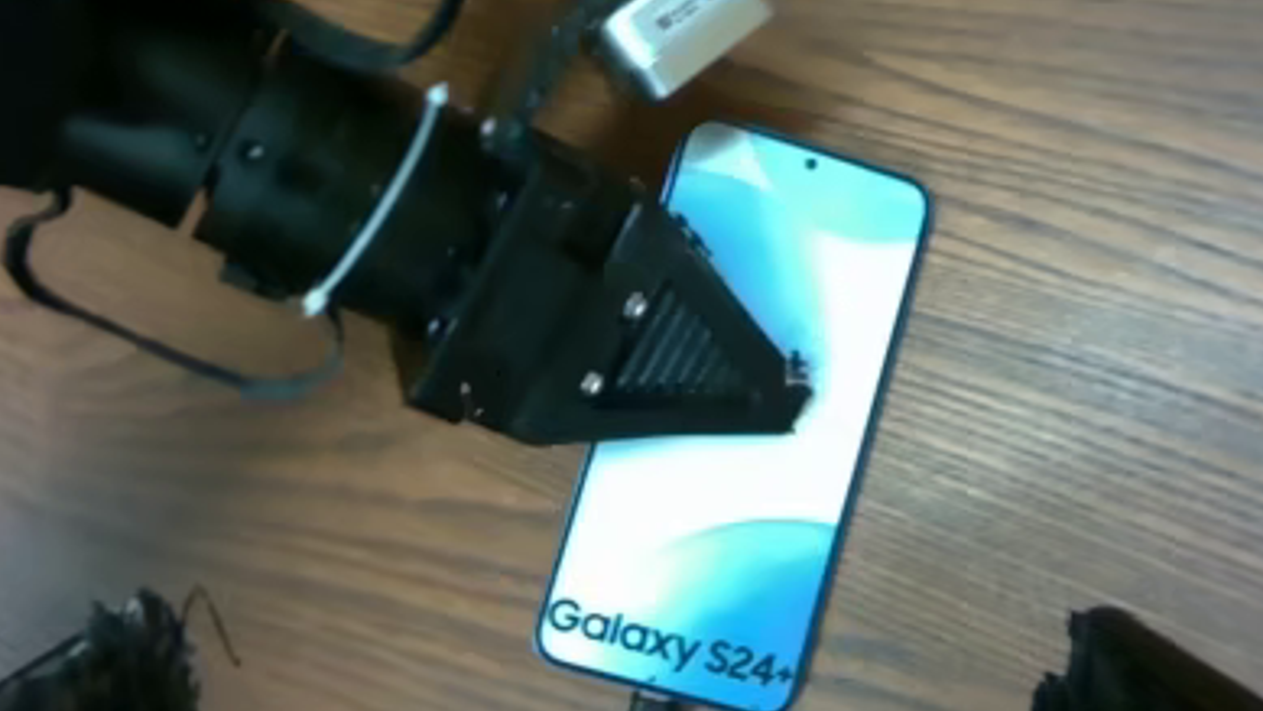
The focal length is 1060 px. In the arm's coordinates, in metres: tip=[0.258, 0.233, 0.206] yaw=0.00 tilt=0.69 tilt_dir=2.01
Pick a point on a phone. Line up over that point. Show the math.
Phone: pixel (702, 534)
Where the gripper would land: (908, 534)
Gap right in the image ≈ -0.055 m
Gap up in the image ≈ 0.000 m
Image right, in the arm's axes = (cos(yaw), sin(yaw)) = (cos(0.00), sin(0.00)) = (1.000, 0.000)
Image up, in the arm's axes = (-sin(yaw), cos(yaw)) = (0.000, 1.000)
Move = gap right × image right + gap up × image up = -0.055 × (1.000, 0.000) + 0.000 × (0.000, 1.000) = (-0.055, 0.000) m
Target = tip + move = (0.258, 0.233) + (-0.055, 0.000) = (0.203, 0.233) m
Length of the move = √((-0.055)² + 0.000²) = 0.055 m
Already lined up (within 0.02 m)? 0.055 ≥ 0.02, so no
